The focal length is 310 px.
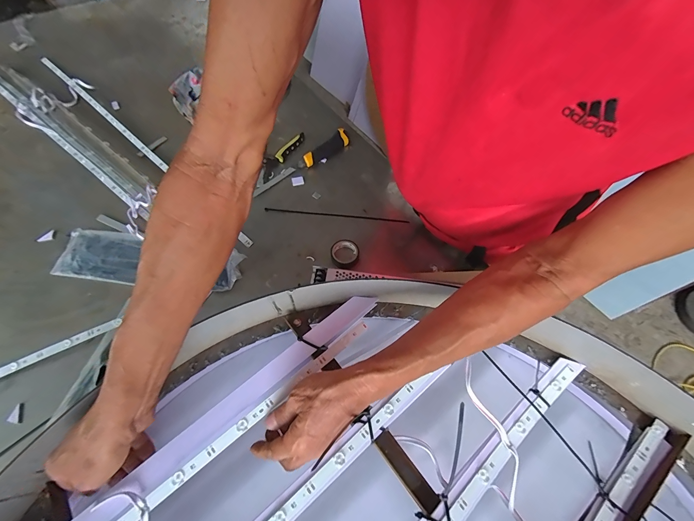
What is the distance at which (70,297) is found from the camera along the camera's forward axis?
53.5 centimetres

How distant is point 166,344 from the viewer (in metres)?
0.30

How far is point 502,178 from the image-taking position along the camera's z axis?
29.0 cm

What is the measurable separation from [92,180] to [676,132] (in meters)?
0.89

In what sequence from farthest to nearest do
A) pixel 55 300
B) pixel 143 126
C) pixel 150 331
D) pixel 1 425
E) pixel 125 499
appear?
pixel 143 126
pixel 55 300
pixel 1 425
pixel 125 499
pixel 150 331

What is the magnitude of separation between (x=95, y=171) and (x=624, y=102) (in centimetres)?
86.9

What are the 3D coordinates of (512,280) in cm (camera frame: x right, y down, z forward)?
(17.2, 2.1, 31.9)

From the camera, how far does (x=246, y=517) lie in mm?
385

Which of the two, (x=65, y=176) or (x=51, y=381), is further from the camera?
(x=65, y=176)

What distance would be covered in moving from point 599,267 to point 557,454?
13.24 inches

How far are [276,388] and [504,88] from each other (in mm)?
377

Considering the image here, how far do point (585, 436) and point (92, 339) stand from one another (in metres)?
0.76

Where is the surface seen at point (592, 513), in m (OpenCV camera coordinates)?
(0.267, 0.274, 0.332)

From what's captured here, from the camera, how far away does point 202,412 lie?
0.46m

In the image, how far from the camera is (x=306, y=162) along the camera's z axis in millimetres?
690

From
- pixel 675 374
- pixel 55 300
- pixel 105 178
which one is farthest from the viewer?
pixel 675 374

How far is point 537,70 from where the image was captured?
0.642 ft

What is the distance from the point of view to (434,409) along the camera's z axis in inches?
18.53

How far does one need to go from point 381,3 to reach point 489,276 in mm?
269

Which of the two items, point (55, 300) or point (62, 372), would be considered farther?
point (55, 300)

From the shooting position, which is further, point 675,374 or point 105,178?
point 675,374

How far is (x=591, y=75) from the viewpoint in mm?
182

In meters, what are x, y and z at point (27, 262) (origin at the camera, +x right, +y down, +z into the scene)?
(-0.594, 0.003, 0.570)
